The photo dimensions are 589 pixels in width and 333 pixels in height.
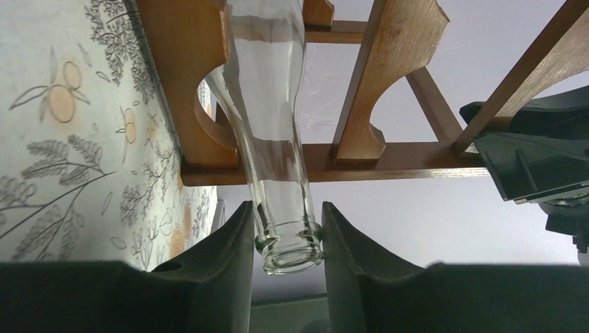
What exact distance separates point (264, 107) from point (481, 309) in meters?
0.14

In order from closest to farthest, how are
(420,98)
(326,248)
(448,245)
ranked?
(326,248)
(420,98)
(448,245)

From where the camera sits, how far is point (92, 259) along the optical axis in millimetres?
98

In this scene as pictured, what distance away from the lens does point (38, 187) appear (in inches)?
2.94

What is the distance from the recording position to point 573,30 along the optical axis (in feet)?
0.55

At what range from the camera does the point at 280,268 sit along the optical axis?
136mm

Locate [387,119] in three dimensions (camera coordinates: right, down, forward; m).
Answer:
(0.165, -0.090, 0.536)

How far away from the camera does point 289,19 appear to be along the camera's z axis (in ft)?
0.53

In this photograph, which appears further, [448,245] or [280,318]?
[448,245]

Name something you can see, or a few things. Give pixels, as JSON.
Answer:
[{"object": "clear glass wine bottle", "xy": [267, 125]}]

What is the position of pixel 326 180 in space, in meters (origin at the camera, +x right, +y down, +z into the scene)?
(0.025, 0.009, 0.248)

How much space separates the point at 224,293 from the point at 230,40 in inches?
5.00

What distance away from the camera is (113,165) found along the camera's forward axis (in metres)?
0.12

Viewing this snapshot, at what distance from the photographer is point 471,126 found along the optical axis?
0.799ft

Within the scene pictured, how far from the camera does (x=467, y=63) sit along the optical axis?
0.53 m

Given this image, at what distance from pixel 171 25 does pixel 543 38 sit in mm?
216

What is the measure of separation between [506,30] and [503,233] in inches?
17.09

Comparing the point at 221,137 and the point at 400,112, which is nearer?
the point at 221,137
